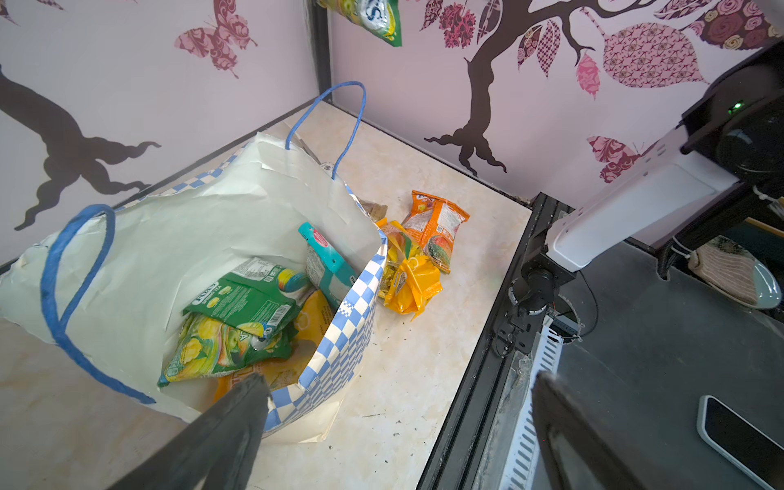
Question: Would you agree or disagree that, from the camera's view, the teal packet at (330, 272) is not on the gripper's left?
Answer: disagree

Question: After a pan to centre the bag at (172, 240) that stops halfway, on which side of centre does the bag at (172, 240) remain, left or right?
Answer: left

